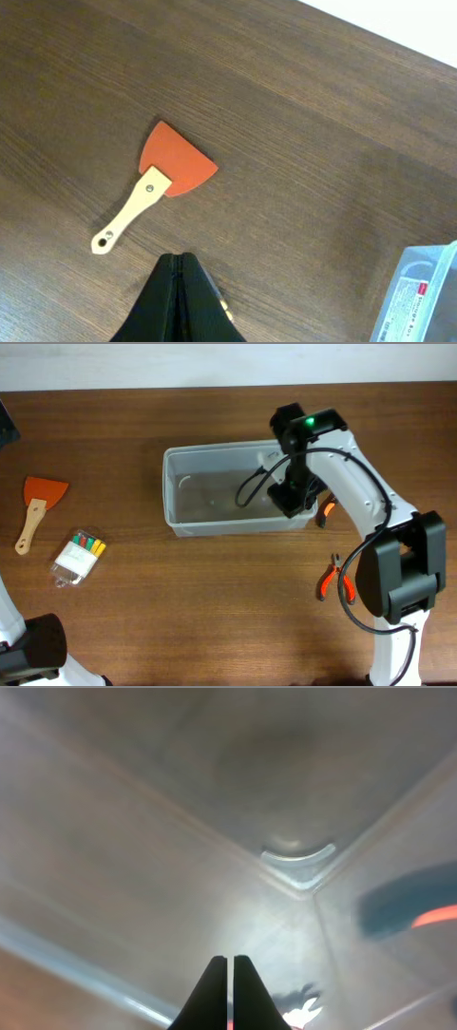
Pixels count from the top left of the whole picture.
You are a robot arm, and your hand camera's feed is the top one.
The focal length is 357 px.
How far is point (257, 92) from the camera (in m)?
0.493
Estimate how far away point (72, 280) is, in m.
0.444
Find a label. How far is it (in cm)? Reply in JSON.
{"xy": [415, 305], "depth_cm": 34.9}
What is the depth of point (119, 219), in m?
0.443
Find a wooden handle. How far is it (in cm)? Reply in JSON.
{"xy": [159, 180], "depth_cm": 45.2}
